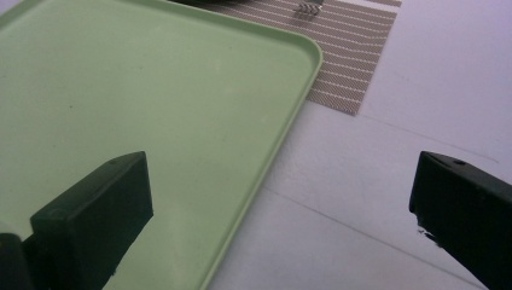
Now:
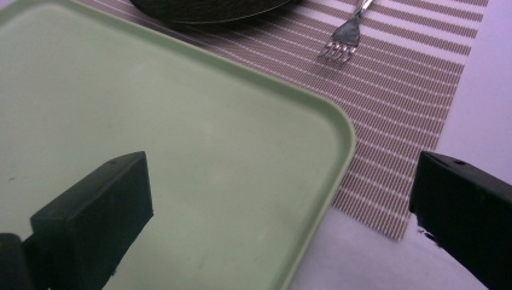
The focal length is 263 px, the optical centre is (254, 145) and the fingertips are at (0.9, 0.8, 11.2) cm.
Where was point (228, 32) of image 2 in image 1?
[224, 2]
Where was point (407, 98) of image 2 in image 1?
[358, 35]
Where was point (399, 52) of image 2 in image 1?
[351, 7]
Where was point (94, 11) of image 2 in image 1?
out of view
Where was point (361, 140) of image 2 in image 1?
[327, 62]
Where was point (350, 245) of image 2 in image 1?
[323, 120]
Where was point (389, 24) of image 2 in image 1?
out of view
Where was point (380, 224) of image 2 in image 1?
[343, 106]
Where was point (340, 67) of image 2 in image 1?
[310, 19]
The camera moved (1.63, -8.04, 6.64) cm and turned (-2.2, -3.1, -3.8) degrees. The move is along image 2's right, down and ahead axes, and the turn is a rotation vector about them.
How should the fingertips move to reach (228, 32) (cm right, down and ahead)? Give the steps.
Match in image 1: (224, 2)
Lens distortion: small
Without the rotation = (224, 2) rotated by (2.2, 3.1, 3.8) degrees = (248, -12)
Parallax in y = -12 - 32 = -44 px
Pixels from centre = -12 - 145 = -157 px
Depth = (focal length × move down - pixels from centre × move ahead) / parallax = (263 × (-8.04) - (-157) × 6.64) / (-44) = (-2114.52 - (-1042.48)) / (-44) = -1072.04 / (-44) = 24.4 cm
Right of the camera ≈ -2.4 cm
Down from the camera ≈ -10.6 cm
From the fingertips = (right, down, depth) - fingertips = (-2.4, -10.6, 24.4) - (0.9, 0.8, 11.2) = (-3.3, -11.4, 13.2) cm
Between the fingers? no
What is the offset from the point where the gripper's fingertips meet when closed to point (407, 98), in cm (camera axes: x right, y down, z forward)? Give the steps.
Match in image 1: (358, 35)
Lens distortion: small
Without the rotation = (358, 35) rotated by (2.2, 3.1, 3.8) degrees = (385, 28)
Parallax in y = 28 - 98 = -70 px
Pixels from centre = 28 - 145 = -117 px
Depth = (focal length × move down - pixels from centre × move ahead) / parallax = (263 × (-8.04) - (-117) × 6.64) / (-70) = (-2114.52 - (-776.88)) / (-70) = -1337.64 / (-70) = 19.1 cm
Right of the camera = (x - centre x) × depth / focal length = (407 - 254) × 19.1 / 263 = 11.1 cm
Down from the camera = (y - centre y) × depth / focal length = (98 - 145) × 19.1 / 263 = -3.4 cm
From the fingertips = (right, down, depth) - fingertips = (11.1, -3.4, 19.1) - (0.9, 0.8, 11.2) = (10.2, -4.2, 7.9) cm
Between the fingers? no
